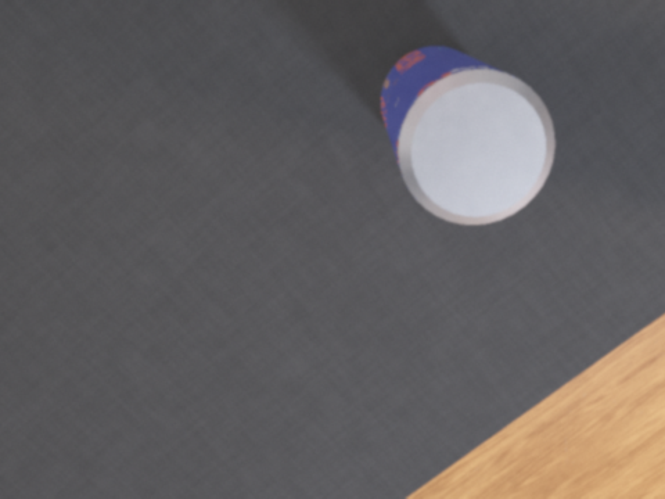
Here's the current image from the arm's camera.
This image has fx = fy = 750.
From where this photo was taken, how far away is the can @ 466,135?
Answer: 247 mm
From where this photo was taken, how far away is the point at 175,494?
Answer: 451 mm
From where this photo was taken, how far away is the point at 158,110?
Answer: 380 mm
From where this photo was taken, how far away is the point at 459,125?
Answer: 246 mm
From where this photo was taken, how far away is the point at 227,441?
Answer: 440 mm
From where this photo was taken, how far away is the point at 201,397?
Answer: 431 mm
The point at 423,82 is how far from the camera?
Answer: 263 mm
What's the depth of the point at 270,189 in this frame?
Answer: 392 mm
